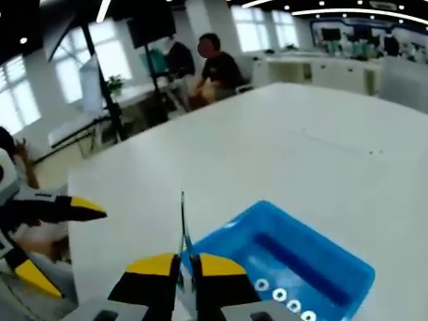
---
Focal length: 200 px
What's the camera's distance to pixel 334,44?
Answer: ~12.2 feet
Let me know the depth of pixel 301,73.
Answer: ~10.2 feet
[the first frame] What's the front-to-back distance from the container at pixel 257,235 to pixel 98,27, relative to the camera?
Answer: ~8.2 feet
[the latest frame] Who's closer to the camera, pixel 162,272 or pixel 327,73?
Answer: pixel 162,272
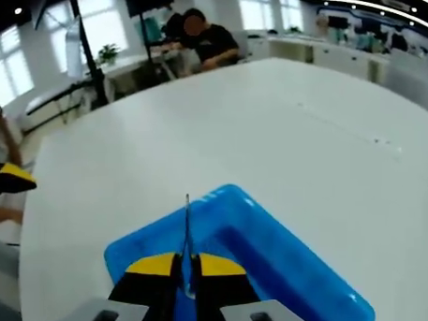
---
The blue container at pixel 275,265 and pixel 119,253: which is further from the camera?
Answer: the blue container at pixel 275,265
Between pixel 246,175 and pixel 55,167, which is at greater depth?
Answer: pixel 55,167
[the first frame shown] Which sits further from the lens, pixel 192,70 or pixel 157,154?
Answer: pixel 192,70
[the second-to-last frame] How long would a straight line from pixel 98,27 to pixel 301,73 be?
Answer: ~13.0 feet
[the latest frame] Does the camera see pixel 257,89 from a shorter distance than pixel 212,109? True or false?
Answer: false
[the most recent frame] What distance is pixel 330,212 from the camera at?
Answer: ~0.7 feet
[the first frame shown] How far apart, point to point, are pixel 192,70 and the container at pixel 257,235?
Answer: ~7.8 feet
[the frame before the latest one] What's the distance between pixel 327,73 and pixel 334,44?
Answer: ~9.7 feet
